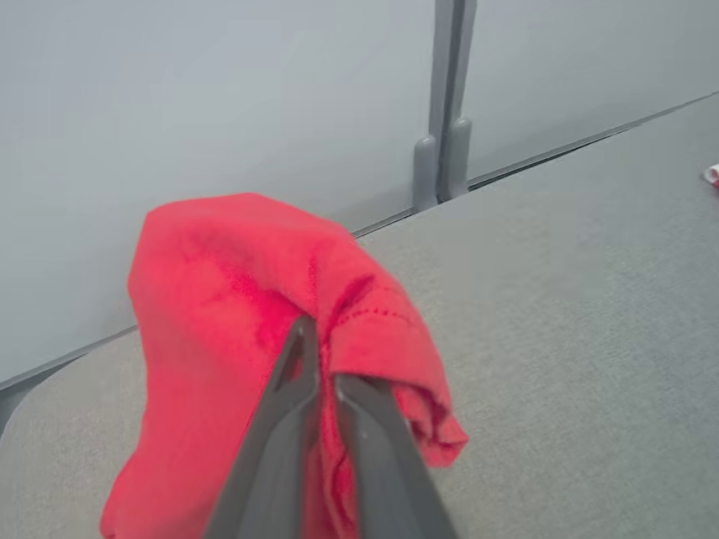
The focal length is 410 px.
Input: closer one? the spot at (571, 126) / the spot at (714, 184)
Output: spot at (714, 184)
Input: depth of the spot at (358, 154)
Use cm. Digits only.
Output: 65.8
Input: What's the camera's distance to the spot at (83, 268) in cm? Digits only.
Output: 59.0
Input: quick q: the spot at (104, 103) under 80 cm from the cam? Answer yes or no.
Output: yes
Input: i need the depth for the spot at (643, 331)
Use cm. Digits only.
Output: 34.5
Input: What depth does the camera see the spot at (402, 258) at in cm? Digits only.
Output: 42.7
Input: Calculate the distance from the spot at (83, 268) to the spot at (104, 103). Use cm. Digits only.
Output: 27.0
